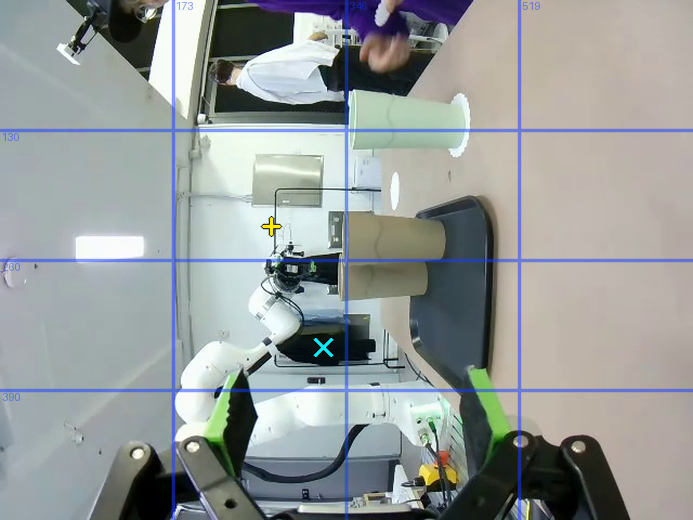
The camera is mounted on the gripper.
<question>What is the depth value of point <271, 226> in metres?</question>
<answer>4.19m</answer>
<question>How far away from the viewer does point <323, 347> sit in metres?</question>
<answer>4.15m</answer>
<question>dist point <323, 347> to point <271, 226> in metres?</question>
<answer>1.41m</answer>
